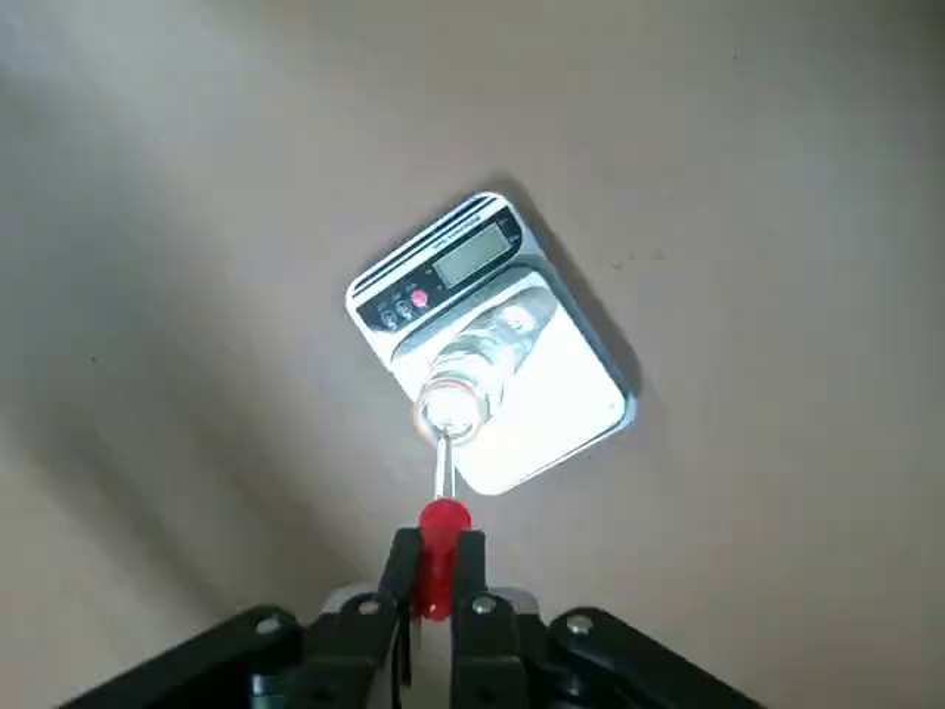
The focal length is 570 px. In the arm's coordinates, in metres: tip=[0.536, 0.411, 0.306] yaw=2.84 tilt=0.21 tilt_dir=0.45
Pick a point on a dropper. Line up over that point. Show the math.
Dropper: pixel (440, 535)
Spot straight below the gripper: (520, 339)
Error right in the image ≈ 0.000 m
Error up in the image ≈ 0.008 m (measured in the arm's xy plane; from this camera angle, the point appears below the landing spot)
Image right, in the arm's axes = (cos(yaw), sin(yaw)) = (cos(2.84), sin(2.84)) = (-0.955, 0.297)
Image up, in the arm's axes = (-sin(yaw), cos(yaw)) = (-0.297, -0.955)
Move = error right × image right + error up × image up = 0.000 × (-0.955, 0.297) + 0.008 × (-0.297, -0.955) = (-0.002, -0.008) m
Target = tip + move = (0.536, 0.411) + (-0.002, -0.008) = (0.534, 0.403) m
Distance to move = √((-0.002)² + (-0.008)²) = 0.008 m
Already lined up (within 0.02 m)? 0.008 < 0.02, so yes
